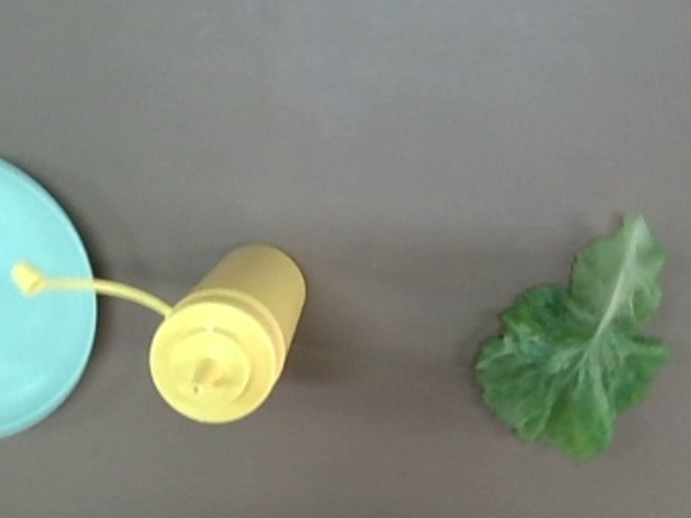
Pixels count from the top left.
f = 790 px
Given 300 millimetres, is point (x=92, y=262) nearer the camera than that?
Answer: No
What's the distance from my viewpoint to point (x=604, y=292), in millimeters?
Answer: 513 millimetres
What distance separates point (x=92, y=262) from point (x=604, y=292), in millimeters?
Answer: 345 millimetres
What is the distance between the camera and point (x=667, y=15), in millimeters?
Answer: 492 millimetres
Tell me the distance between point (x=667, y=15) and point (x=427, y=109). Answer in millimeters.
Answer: 164 millimetres
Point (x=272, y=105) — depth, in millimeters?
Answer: 520 millimetres
